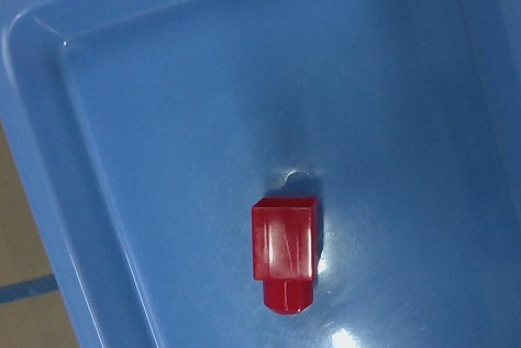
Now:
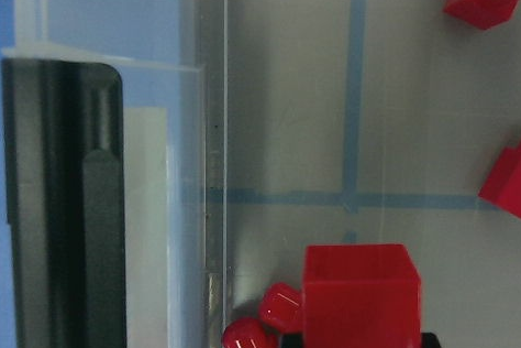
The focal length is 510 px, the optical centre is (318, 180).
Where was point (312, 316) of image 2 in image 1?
moved
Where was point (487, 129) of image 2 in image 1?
out of view
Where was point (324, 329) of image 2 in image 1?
moved
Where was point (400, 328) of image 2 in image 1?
moved
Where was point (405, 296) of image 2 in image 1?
moved
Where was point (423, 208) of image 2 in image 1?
out of view
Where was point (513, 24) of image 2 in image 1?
out of view
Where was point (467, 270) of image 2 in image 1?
out of view
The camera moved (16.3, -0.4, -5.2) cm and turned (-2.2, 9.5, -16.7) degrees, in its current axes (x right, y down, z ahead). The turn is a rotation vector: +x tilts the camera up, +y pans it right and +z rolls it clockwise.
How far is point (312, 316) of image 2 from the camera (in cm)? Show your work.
In image 1: it moved, so can't triangulate
Estimated depth ≈ 13.5 cm
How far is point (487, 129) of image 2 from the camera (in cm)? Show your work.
In image 1: out of view, so can't triangulate
Estimated depth ≈ 33.7 cm
